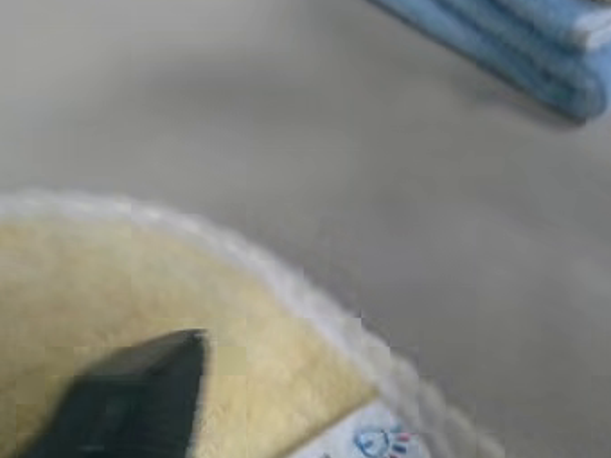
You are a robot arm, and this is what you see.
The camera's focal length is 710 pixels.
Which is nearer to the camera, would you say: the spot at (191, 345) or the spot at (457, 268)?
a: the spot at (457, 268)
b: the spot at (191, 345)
b

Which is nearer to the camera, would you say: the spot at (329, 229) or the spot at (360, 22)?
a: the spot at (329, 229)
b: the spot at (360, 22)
a

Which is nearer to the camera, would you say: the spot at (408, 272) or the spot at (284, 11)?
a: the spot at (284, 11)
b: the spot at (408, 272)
b

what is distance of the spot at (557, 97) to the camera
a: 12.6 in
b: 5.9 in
a

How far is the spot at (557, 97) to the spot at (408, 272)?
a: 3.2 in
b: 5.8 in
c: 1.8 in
b

